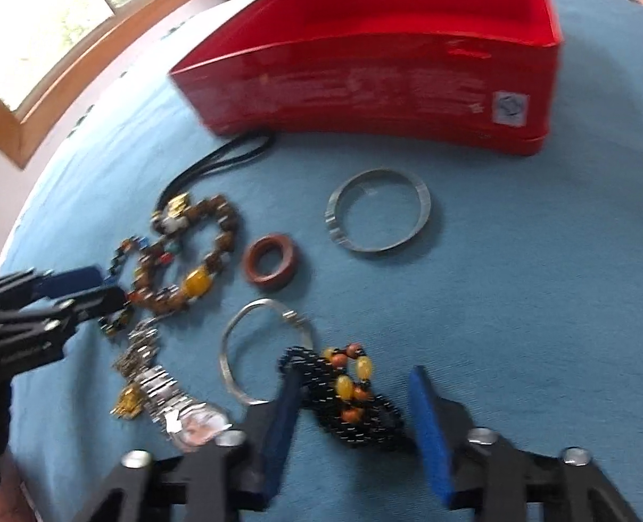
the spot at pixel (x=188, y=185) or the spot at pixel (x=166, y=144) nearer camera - the spot at pixel (x=188, y=185)
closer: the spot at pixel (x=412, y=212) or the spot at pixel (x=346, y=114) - the spot at pixel (x=412, y=212)
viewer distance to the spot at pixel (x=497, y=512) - 4 centimetres
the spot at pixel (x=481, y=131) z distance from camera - 15 centimetres
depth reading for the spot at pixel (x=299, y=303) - 15 centimetres
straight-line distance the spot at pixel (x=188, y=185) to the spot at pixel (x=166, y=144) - 9 centimetres
